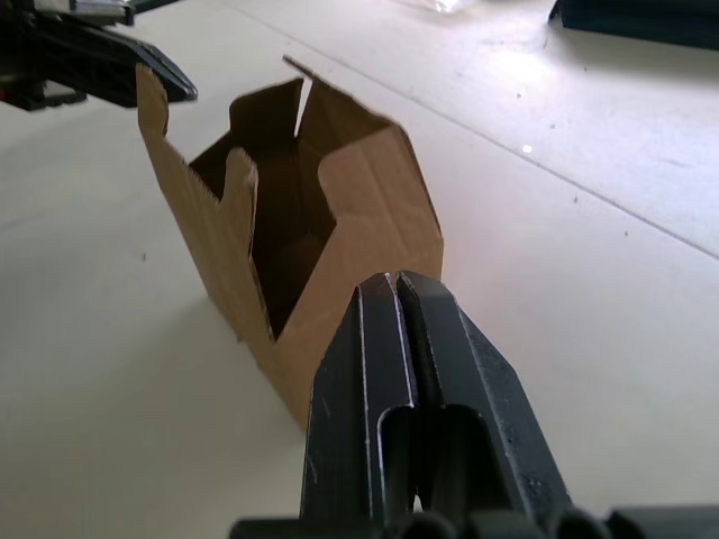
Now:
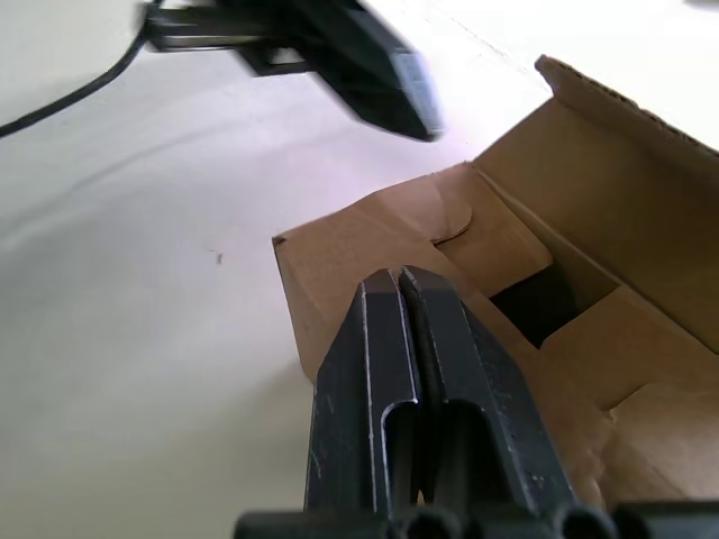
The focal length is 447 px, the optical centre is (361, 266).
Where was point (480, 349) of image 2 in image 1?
on the gripper
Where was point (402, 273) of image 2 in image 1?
on the gripper
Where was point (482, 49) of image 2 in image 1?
[334, 64]
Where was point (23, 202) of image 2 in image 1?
out of view
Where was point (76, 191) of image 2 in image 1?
[24, 232]
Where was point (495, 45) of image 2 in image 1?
[344, 59]
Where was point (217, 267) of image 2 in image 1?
[145, 257]
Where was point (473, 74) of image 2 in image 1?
hidden
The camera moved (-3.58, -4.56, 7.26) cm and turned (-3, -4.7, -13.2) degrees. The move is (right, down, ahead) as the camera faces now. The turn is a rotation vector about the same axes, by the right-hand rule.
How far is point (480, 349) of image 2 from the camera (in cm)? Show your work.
Match in image 1: it moves with the camera, so can't triangulate
Estimated depth ≈ 7.0 cm
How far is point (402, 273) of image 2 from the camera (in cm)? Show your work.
Match in image 1: it moves with the camera, so can't triangulate
Estimated depth ≈ 10.2 cm
